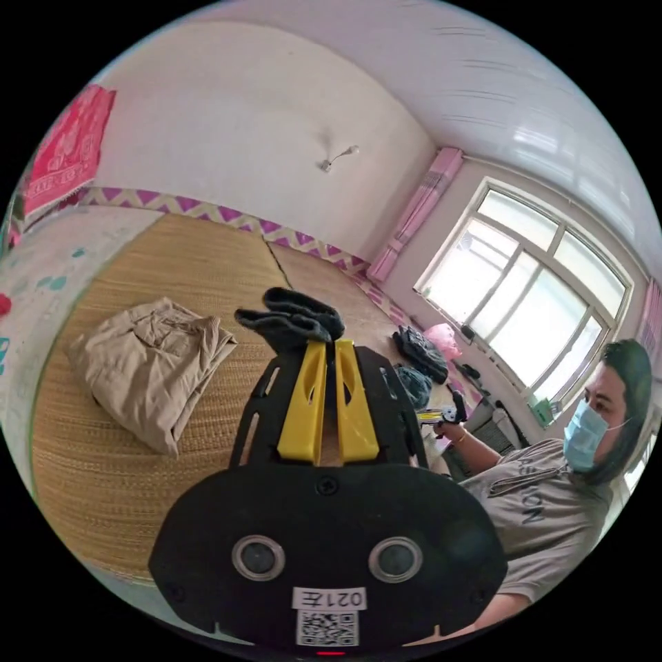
How far is pixel 376,190 from where the picture was taken?
a. 2.5 meters
b. 1.7 meters
-> a.
I need to know which is nearer the camera, pixel 187,434 or pixel 366,332.
a. pixel 187,434
b. pixel 366,332
-> a.
Pixel 396,362 and pixel 445,189: which of them is farther from the lens?
a. pixel 445,189
b. pixel 396,362
-> a.
Depth reading at pixel 203,371? Roughly is fine.
-> 0.5 meters
